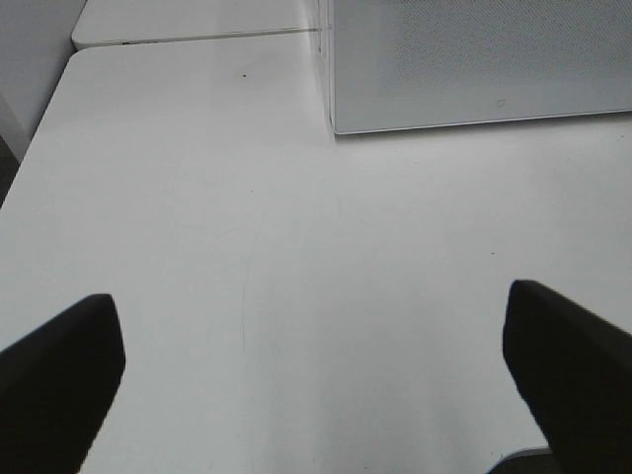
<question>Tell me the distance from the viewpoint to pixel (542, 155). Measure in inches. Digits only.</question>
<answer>20</answer>
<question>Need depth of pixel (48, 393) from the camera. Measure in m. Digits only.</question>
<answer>0.09</answer>
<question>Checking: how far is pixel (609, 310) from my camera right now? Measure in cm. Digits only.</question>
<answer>39</answer>
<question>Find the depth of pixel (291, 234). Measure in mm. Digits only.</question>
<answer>456</answer>
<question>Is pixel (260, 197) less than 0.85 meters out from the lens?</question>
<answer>Yes</answer>
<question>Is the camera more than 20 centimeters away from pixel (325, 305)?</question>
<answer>Yes</answer>
